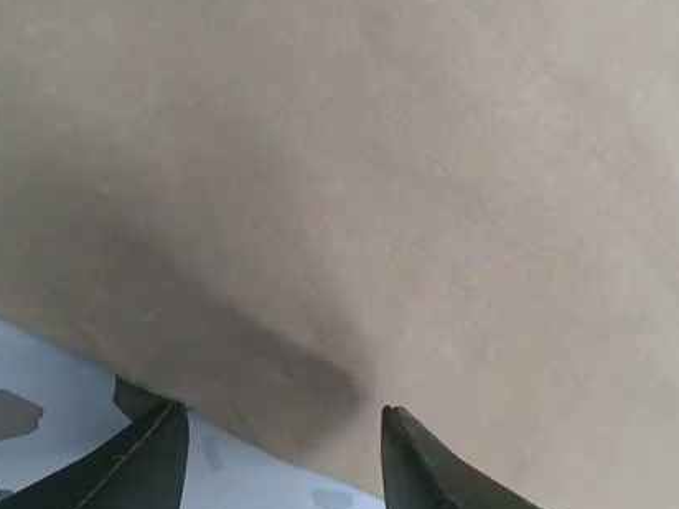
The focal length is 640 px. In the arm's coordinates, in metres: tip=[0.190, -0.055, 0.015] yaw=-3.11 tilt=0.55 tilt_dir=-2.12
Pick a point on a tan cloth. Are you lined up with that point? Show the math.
Tan cloth: pixel (488, 172)
Where the gripper would land: (271, 401)
Offset right in the image ≈ 0.054 m
Offset up in the image ≈ 0.053 m
Image right, in the arm's axes = (cos(yaw), sin(yaw)) = (cos(-3.11), sin(-3.11)) = (-1.000, -0.032)
Image up, in the arm's axes = (-sin(yaw), cos(yaw)) = (0.032, -1.000)
Move = offset right × image right + offset up × image up = 0.054 × (-1.000, -0.032) + 0.053 × (0.032, -1.000) = (-0.052, -0.055) m
Target = tip + move = (0.190, -0.055) + (-0.052, -0.055) = (0.138, -0.110) m
Distance to move = √((-0.052)² + (-0.055)²) = 0.076 m
Lined up (within 0.02 m)? 0.076 ≥ 0.02, so no
